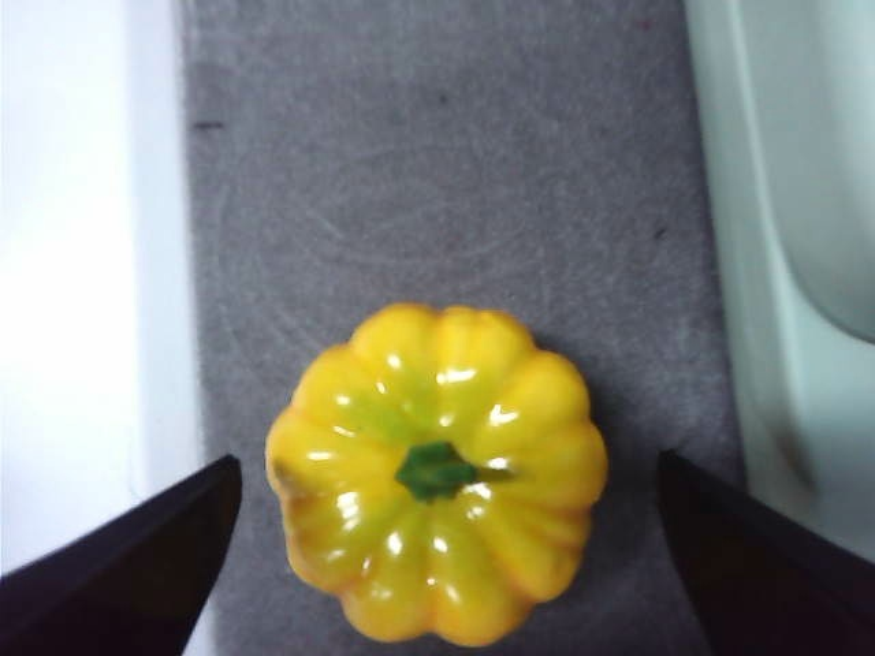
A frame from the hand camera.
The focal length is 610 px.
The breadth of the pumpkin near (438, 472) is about 0.08 m.
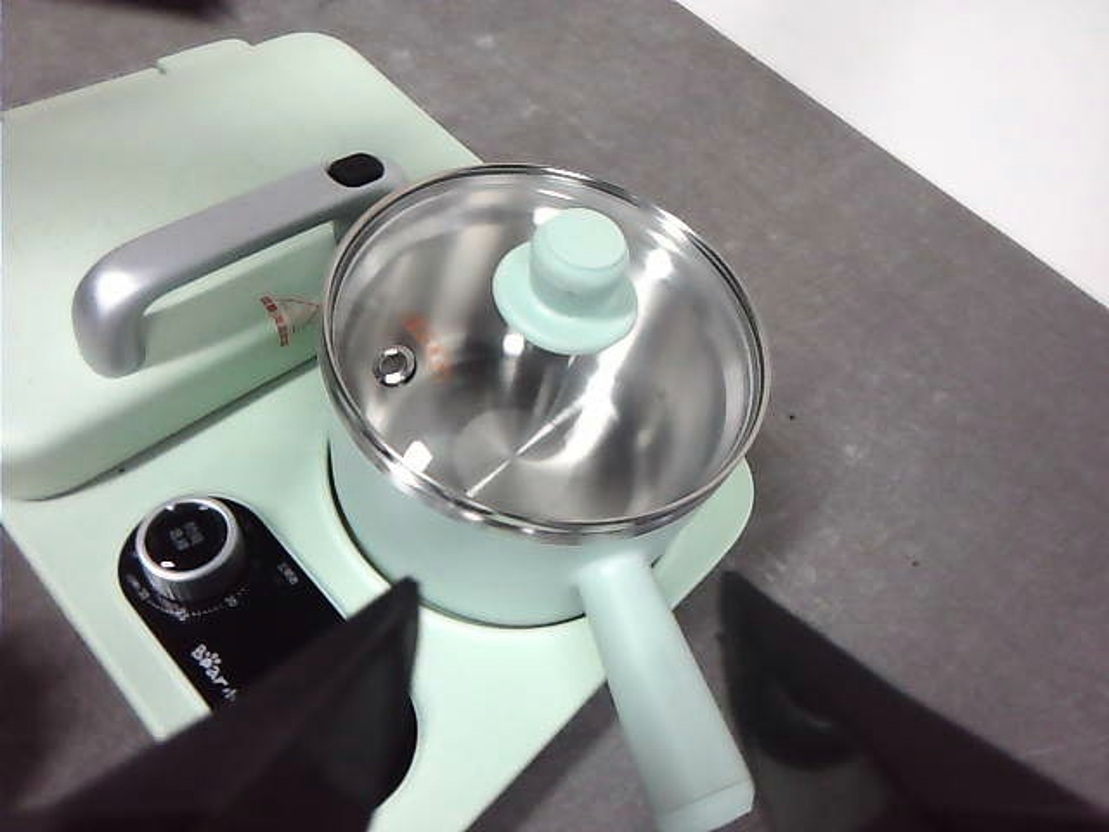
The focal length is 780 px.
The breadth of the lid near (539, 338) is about 0.16 m.
